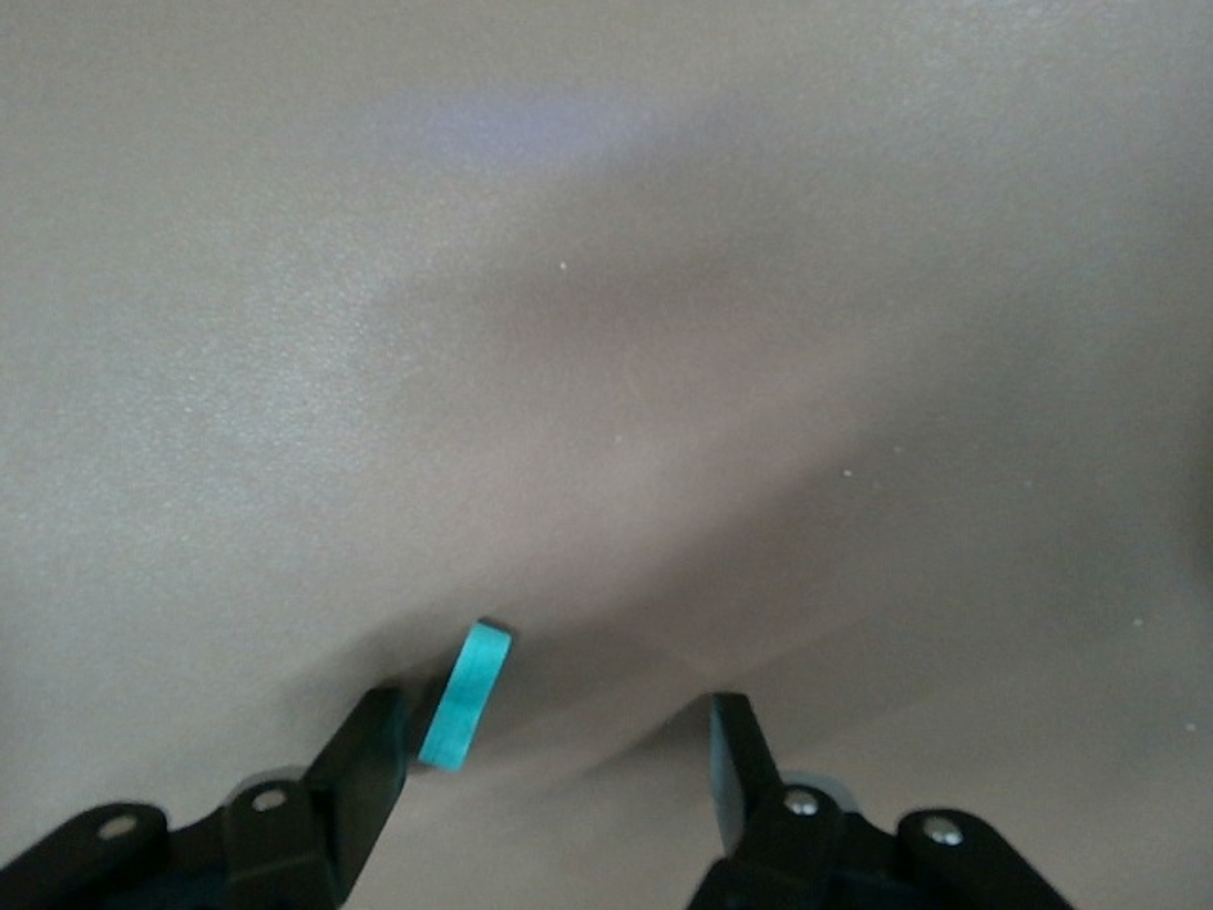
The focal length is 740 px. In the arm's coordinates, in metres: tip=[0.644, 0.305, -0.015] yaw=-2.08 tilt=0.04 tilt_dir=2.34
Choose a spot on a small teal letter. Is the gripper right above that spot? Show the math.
Small teal letter: pixel (467, 698)
Going straight down, the gripper lands at: (563, 725)
Error right in the picture ≈ -0.016 m
Error up in the picture ≈ 0.017 m
Picture right, in the arm's axes = (cos(yaw), sin(yaw)) = (cos(-2.08), sin(-2.08)) = (-0.487, -0.873)
Picture up, in the arm's axes = (-sin(yaw), cos(yaw)) = (0.873, -0.487)
Move = error right × picture right + error up × picture up = -0.016 × (-0.487, -0.873) + 0.017 × (0.873, -0.487) = (0.023, 0.006) m
New position = tip + move = (0.644, 0.305) + (0.023, 0.006) = (0.667, 0.311) m
Distance to move = √(0.023² + 0.006²) = 0.024 m
Lined up (within 0.02 m)? 0.024 ≥ 0.02, so no
